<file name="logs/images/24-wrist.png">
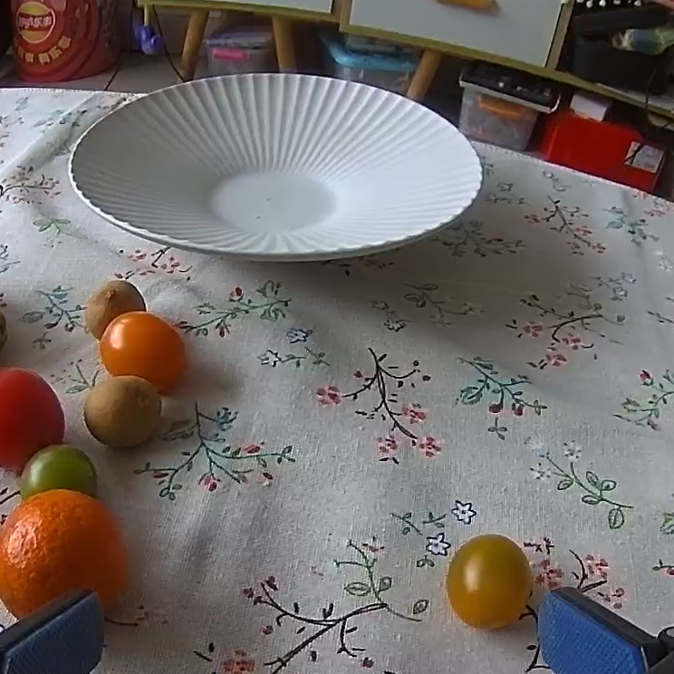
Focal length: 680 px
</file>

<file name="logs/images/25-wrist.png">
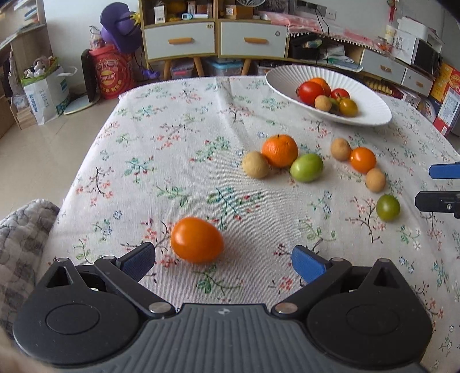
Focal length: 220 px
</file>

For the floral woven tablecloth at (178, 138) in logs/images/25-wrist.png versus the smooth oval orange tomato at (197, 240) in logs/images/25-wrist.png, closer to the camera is the smooth oval orange tomato.
